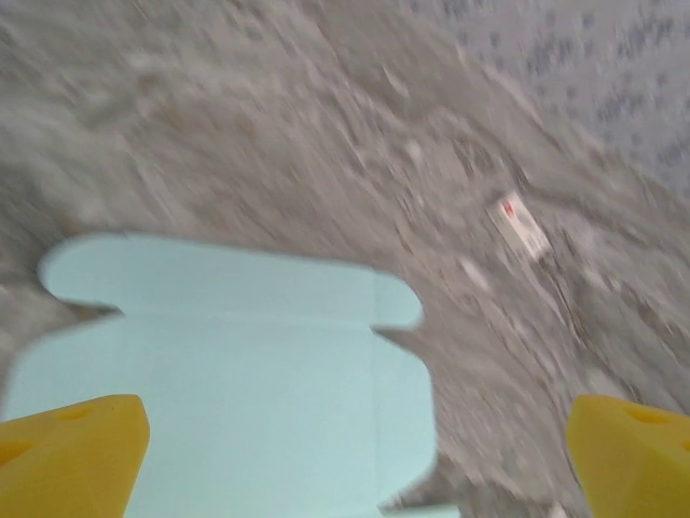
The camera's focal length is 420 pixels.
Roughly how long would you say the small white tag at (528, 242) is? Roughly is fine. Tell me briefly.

0.06 m end to end.

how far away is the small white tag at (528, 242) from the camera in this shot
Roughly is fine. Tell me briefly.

About 0.35 m from the camera.

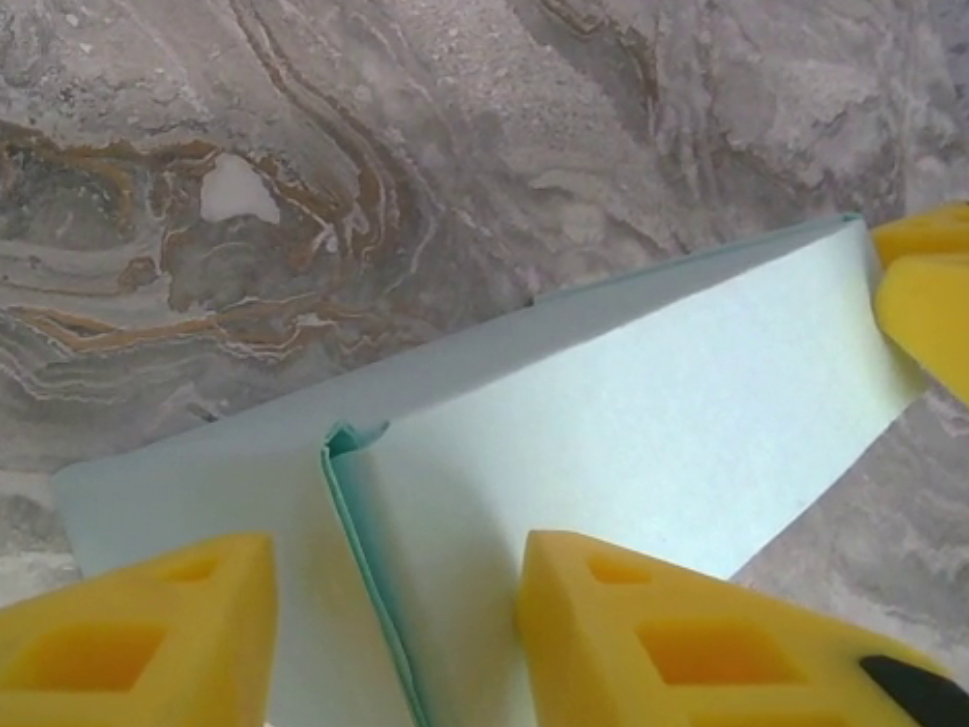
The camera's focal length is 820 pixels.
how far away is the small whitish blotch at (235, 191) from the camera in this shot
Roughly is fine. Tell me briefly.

About 0.20 m from the camera.

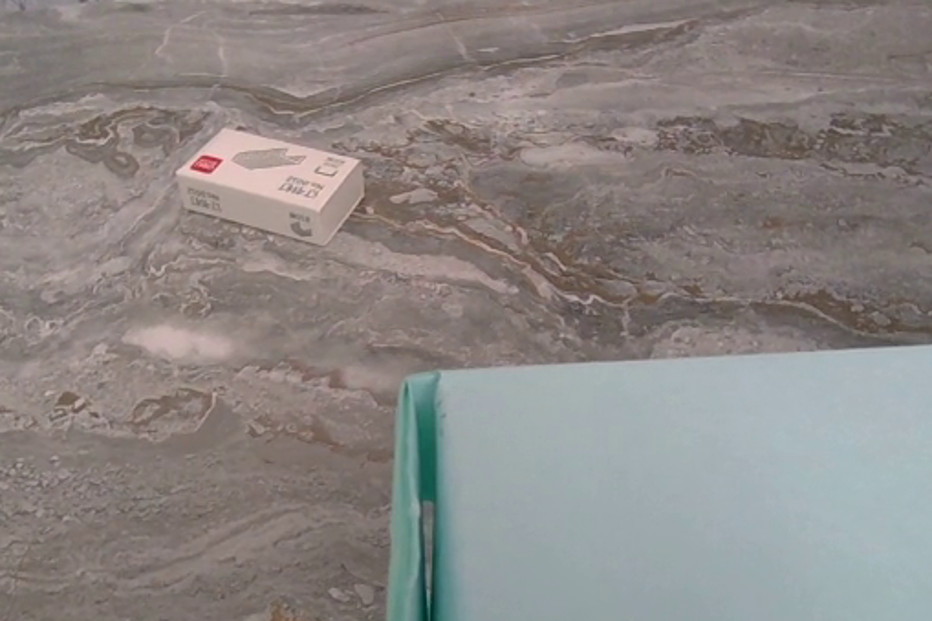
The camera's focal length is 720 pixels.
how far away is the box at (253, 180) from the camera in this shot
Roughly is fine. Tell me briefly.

About 0.23 m from the camera.

